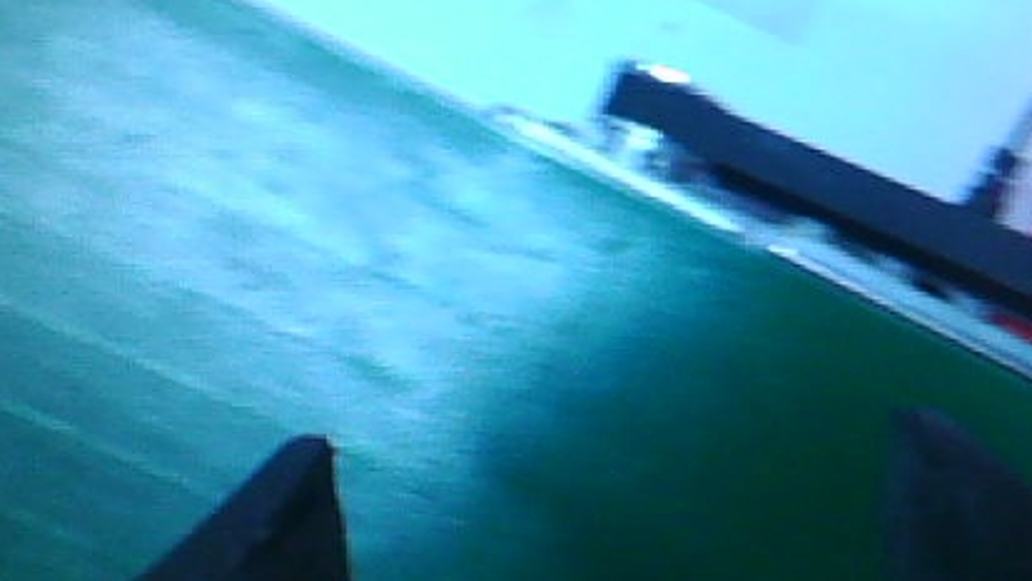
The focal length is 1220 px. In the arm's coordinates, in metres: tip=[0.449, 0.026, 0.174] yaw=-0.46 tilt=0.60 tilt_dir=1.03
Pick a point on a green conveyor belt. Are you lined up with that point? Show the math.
Green conveyor belt: at (138, 238)
Going straight down, the gripper lands at: (603, 506)
Error right in the picture ≈ -0.075 m
Error up in the picture ≈ 0.043 m
Picture right, in the arm's axes = (cos(yaw), sin(yaw)) = (cos(-0.46), sin(-0.46)) = (0.896, -0.444)
Picture up, in the arm's axes = (-sin(yaw), cos(yaw)) = (0.444, 0.896)
Move = error right × picture right + error up × picture up = -0.075 × (0.896, -0.444) + 0.043 × (0.444, 0.896) = (-0.048, 0.072) m
Target = tip + move = (0.449, 0.026) + (-0.048, 0.072) = (0.401, 0.098) m
Length of the move = √((-0.048)² + 0.072²) = 0.087 m
Lined up (within 0.02 m)? 0.087 ≥ 0.02, so no
